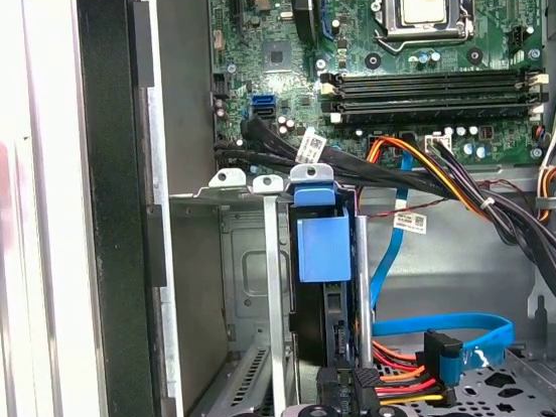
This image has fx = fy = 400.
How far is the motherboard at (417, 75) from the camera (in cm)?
28.7
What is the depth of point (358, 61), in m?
0.296
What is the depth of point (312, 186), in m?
0.160
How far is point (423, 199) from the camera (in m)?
0.267
